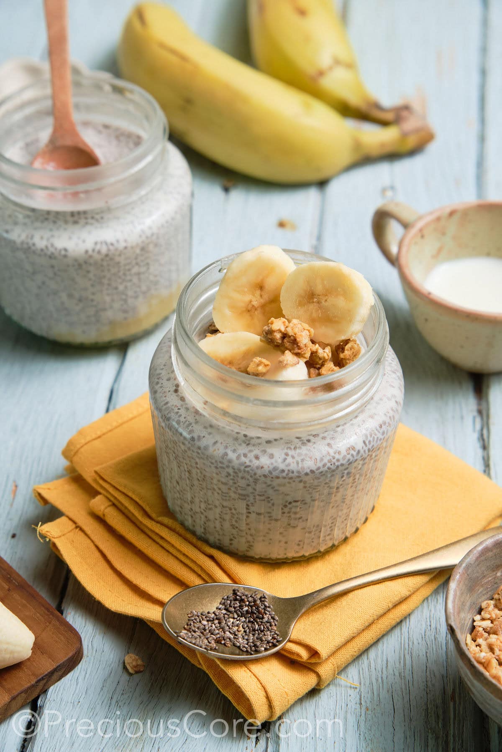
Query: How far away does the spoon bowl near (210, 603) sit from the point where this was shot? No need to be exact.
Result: 40 cm, roughly.
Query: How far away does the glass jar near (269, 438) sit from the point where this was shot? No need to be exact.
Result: 39 cm, roughly.
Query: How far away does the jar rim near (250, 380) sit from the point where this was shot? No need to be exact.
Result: 38 cm, roughly.
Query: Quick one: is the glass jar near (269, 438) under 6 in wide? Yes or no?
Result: Yes.
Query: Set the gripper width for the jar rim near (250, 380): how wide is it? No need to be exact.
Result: Best guess: 7 cm.
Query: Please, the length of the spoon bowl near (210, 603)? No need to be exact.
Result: It measures roughly 4 cm.
